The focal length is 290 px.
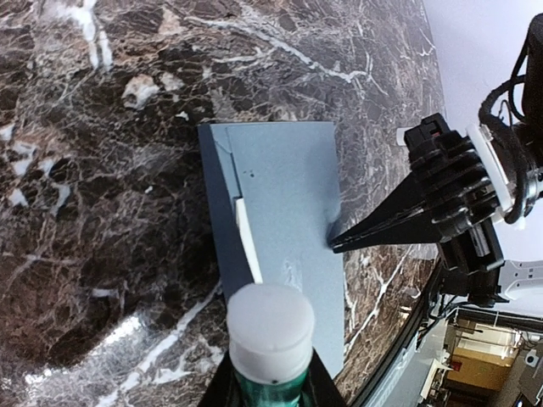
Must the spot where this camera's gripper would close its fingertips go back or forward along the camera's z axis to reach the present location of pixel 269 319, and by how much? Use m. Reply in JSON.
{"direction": "back", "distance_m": 0.039}

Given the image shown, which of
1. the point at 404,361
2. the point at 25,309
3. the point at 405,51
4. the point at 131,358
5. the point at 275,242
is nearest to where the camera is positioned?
the point at 25,309

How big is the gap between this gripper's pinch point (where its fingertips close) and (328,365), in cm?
15.8

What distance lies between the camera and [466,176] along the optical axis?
7.9 centimetres

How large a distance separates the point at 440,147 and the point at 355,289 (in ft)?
0.600

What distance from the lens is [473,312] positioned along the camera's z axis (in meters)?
0.645

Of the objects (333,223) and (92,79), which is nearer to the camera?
(92,79)

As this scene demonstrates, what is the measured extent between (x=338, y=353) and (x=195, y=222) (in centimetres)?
18.4

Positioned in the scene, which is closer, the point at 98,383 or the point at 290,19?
the point at 98,383

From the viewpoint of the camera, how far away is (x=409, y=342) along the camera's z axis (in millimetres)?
408

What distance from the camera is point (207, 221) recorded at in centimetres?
13.3

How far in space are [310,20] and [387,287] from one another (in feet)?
0.899

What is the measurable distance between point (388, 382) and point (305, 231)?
33.8 centimetres

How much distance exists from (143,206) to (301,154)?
99 millimetres

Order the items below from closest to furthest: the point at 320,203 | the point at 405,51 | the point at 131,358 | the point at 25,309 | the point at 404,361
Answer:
the point at 25,309 < the point at 131,358 < the point at 320,203 < the point at 405,51 < the point at 404,361

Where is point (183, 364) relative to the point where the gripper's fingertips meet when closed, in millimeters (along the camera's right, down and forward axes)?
(-42, 25, 33)

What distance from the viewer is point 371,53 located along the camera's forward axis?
245 mm

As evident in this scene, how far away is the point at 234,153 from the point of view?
136mm

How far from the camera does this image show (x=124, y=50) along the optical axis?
0.320 ft

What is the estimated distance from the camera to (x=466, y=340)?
3853mm

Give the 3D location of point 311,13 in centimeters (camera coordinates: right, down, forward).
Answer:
(3.5, -13.9, 17.9)

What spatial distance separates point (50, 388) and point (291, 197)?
0.515 ft

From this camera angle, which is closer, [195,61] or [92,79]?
[92,79]

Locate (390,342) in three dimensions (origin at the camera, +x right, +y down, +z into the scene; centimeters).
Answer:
(16.9, 18.3, 33.5)

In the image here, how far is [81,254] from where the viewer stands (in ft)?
0.306

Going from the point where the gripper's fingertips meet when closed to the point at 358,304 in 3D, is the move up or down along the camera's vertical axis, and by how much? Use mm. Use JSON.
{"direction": "down", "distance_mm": 38}

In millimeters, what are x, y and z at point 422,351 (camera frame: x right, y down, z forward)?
(335, 310, 500)
